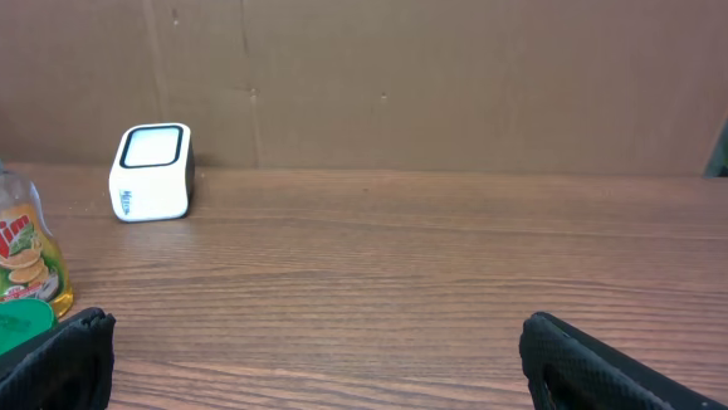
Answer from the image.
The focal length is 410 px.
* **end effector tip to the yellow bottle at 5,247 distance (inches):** 12.7
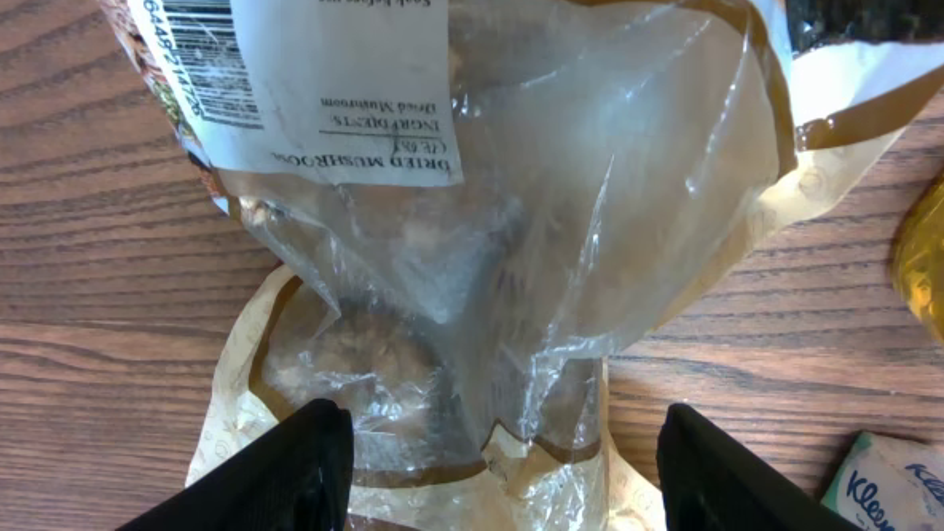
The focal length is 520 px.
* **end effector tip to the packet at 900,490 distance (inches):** 4.7
